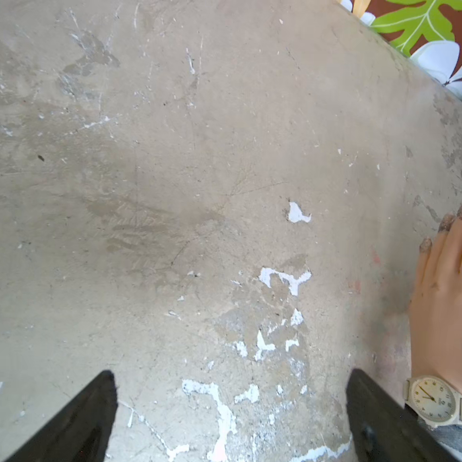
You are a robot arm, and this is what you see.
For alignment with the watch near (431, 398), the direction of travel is right.
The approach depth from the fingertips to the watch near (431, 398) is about 69 mm.
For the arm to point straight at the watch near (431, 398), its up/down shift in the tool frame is 112 mm down.
